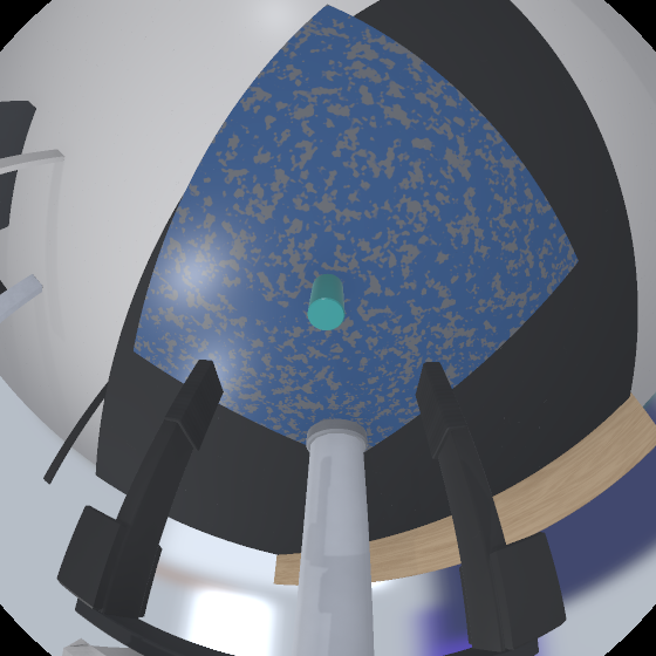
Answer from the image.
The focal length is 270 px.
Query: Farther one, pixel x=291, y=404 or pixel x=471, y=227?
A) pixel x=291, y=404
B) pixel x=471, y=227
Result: A) pixel x=291, y=404
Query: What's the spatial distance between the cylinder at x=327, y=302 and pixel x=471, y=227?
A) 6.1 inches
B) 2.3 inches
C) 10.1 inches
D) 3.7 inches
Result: A) 6.1 inches
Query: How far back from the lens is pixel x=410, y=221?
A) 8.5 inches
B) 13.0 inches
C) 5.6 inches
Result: A) 8.5 inches
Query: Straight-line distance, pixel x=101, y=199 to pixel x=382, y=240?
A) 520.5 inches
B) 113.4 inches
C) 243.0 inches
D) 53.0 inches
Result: D) 53.0 inches
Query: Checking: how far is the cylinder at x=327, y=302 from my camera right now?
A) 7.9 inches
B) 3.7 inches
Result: A) 7.9 inches
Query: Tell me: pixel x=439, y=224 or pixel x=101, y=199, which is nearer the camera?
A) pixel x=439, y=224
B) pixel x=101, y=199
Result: A) pixel x=439, y=224
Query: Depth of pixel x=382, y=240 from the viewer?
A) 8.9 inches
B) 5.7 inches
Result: A) 8.9 inches
